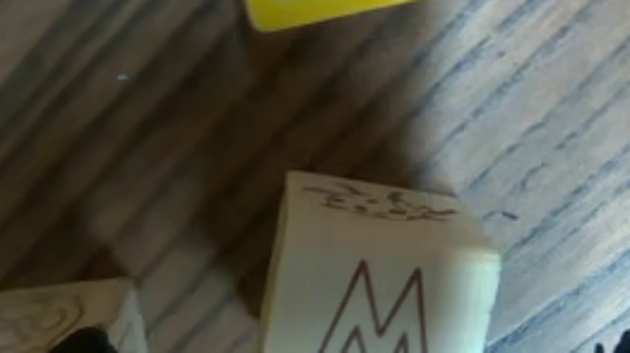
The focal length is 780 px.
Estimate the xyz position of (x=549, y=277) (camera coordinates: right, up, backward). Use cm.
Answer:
(4.2, -1.8, -14.1)

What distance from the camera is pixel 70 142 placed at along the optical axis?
13.2cm

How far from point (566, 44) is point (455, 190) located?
0.032m

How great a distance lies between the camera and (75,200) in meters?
0.135

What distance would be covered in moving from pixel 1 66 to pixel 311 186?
55 mm

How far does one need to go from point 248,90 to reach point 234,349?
0.152ft

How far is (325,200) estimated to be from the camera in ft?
0.388

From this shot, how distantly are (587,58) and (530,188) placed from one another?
0.081 feet

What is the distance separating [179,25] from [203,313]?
50mm

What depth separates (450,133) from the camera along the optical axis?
13.3 centimetres

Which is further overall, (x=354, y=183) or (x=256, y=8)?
(x=354, y=183)

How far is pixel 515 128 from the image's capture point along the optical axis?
0.133 meters

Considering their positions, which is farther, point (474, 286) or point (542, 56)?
point (542, 56)

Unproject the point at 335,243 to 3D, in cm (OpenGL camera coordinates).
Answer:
(0.3, -0.9, -10.7)

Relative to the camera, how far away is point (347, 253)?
0.350 feet

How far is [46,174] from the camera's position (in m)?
0.134

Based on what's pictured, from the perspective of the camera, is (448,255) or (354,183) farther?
(354,183)

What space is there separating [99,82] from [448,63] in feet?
0.191

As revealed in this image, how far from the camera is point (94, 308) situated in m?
0.128

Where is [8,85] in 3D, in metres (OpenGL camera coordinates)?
(-0.050, 0.015, -0.130)

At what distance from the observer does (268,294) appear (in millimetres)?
117
